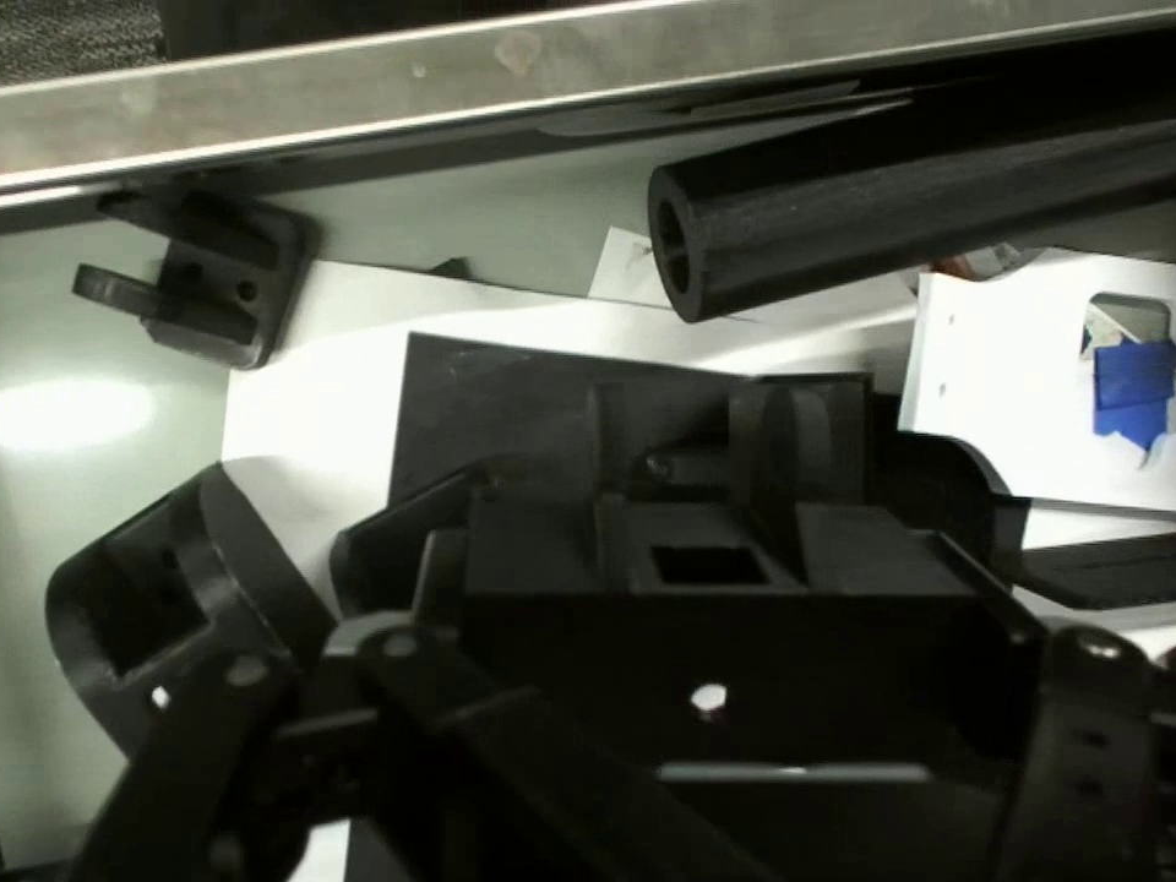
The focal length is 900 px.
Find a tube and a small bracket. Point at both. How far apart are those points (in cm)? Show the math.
Tube: pixel (834, 214), depth ≈ 21.1 cm
Small bracket: pixel (221, 282), depth ≈ 22.4 cm
Offset in the image plane ≈ 14.9 cm
Depth offset = 22.4 - 21.1 = 1.3 cm
Total distance = sqrt(offset in the image plane^2 + depth offset^2) = sqrt(14.9^2 + 1.3^2) = 15.0 cm
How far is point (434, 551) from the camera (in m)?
0.150
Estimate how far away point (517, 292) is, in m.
0.240
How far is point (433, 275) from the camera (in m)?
0.238
